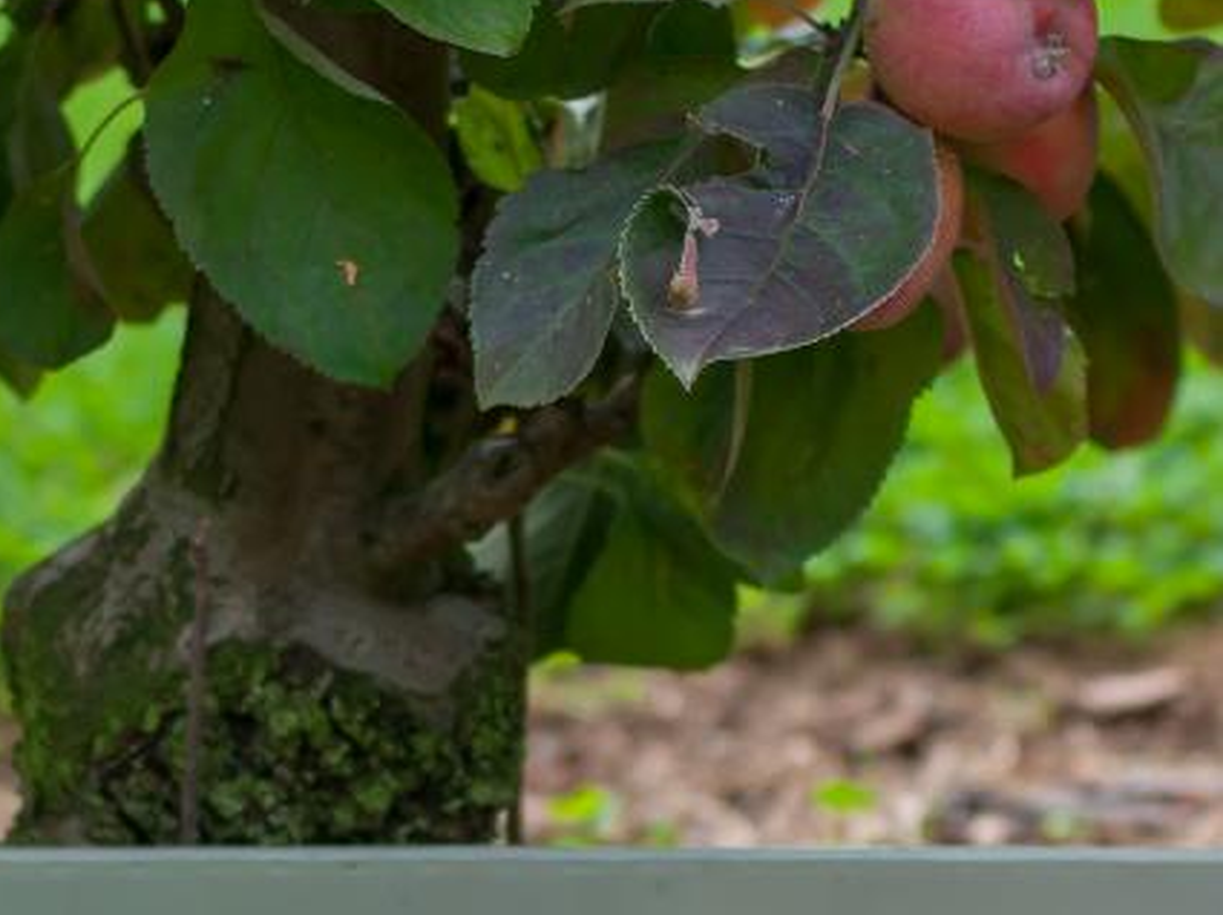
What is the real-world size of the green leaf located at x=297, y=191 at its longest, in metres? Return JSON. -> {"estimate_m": 0.10}
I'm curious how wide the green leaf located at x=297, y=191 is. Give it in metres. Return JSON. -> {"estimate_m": 0.07}
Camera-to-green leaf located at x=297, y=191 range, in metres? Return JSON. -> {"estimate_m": 1.19}
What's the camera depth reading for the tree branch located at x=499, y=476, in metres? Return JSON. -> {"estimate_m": 1.34}
